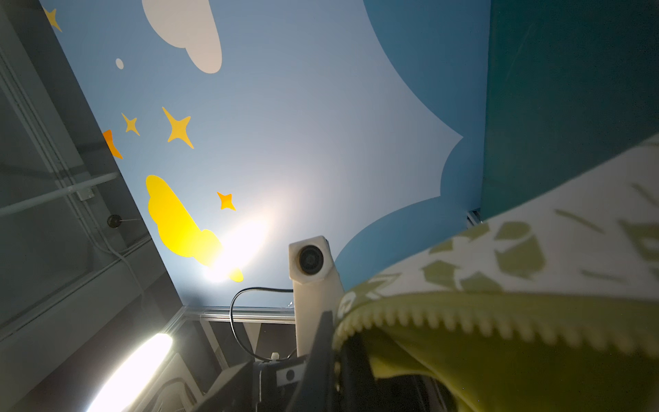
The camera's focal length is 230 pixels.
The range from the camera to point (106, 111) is 62.2 centimeters.
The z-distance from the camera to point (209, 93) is 55.2 centimeters.
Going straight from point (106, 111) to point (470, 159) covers 92.6 centimeters.
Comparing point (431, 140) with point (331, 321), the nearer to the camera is point (331, 321).
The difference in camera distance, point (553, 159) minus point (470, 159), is -24.4 centimeters.
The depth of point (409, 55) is 45.0 centimeters.
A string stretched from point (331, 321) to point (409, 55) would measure 49.1 centimeters.
